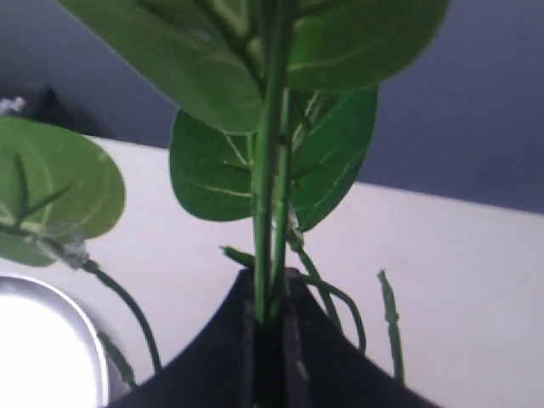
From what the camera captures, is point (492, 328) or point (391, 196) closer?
point (492, 328)

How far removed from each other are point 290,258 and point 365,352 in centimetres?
10.8

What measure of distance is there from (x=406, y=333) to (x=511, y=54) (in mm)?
450

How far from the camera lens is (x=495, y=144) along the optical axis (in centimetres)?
71.4

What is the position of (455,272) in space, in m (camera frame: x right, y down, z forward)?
(0.183, 0.085, 0.418)

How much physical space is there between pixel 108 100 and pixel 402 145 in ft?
1.92

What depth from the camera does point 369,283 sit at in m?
0.41

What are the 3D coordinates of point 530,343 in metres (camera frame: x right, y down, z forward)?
(0.231, 0.139, 0.375)

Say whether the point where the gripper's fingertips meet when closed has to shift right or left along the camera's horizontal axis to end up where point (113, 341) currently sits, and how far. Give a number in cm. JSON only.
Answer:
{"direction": "left", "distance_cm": 13.3}

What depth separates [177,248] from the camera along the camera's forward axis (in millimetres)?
417

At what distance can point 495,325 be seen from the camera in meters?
0.39

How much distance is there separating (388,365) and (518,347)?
120 mm

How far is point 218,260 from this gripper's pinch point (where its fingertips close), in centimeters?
29.8

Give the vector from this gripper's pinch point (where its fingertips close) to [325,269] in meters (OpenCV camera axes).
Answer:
(0.054, 0.050, 0.292)

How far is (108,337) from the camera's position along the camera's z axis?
35.9 cm

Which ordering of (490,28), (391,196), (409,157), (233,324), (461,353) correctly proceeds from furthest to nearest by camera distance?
(409,157) > (490,28) > (391,196) > (461,353) > (233,324)

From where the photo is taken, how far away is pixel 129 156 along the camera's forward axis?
490 millimetres

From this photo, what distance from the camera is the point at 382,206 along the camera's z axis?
466mm

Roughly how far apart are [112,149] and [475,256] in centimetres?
41.7

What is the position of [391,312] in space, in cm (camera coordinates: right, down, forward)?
(11.1, 11.6, 38.8)

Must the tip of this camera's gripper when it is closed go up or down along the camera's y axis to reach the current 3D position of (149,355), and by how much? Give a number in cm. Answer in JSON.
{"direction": "down", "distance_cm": 10.9}

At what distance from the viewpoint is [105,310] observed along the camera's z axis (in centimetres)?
37.4

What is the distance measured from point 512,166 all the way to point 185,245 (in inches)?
23.80

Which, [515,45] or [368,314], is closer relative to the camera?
[368,314]

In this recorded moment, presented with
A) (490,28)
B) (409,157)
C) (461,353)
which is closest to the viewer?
(461,353)

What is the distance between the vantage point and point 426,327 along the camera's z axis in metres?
0.38

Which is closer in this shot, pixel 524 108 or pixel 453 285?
pixel 453 285
